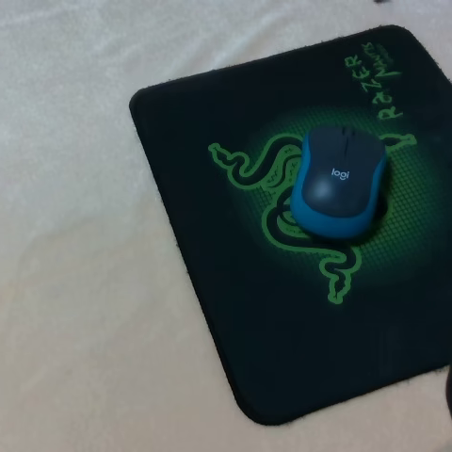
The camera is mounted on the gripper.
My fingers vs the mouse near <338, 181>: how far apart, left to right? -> right 9.4cm
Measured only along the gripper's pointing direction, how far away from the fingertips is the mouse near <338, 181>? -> 24.9cm
